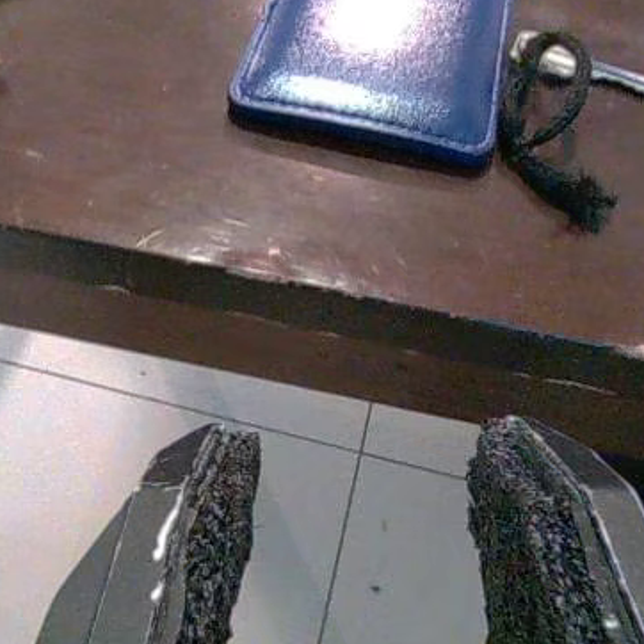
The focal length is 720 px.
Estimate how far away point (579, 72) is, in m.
0.193
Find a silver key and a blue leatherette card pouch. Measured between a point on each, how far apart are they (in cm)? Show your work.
Silver key: pixel (557, 63), depth ≈ 21.0 cm
Blue leatherette card pouch: pixel (376, 45), depth ≈ 19.8 cm
Gap in the image plane ≈ 5.4 cm
Depth gap = 21.0 - 19.8 = 1.2 cm
Distance = √(gap in the image plane² + depth gap²) = √(5.4² + 1.2²) = 5.5 cm
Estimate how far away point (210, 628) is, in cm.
7.8
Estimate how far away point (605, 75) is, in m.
0.211
